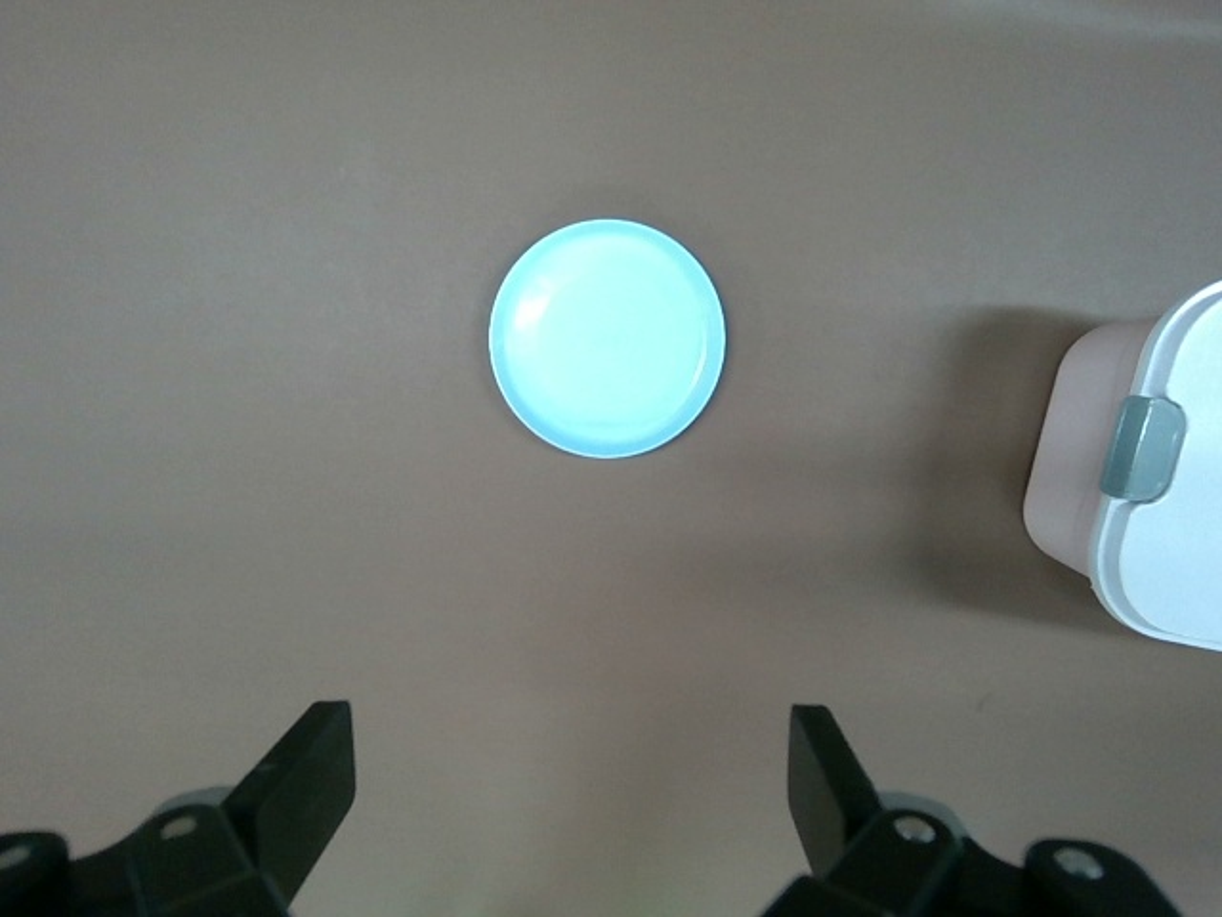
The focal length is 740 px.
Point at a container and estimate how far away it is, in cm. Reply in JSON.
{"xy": [1121, 505], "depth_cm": 46.8}
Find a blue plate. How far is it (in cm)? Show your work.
Location: (608, 323)
Edges: (607, 220), (607, 457)
Apparent size = 457 - 220 = 237 px
True size: about 18.5 cm
Depth = focal length * true size / apparent size = 740 * 18.5 / 237 = 57.8 cm
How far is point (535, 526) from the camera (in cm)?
62.0
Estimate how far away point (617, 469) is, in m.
0.614
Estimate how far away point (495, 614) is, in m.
0.631
